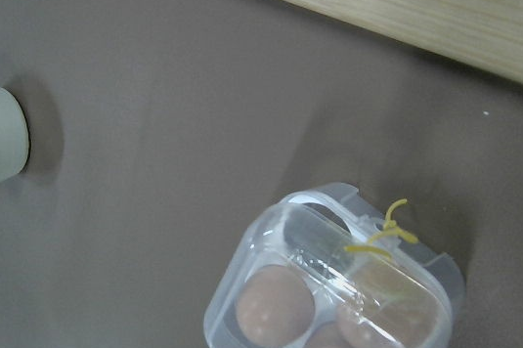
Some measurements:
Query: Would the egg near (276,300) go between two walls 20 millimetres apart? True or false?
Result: false
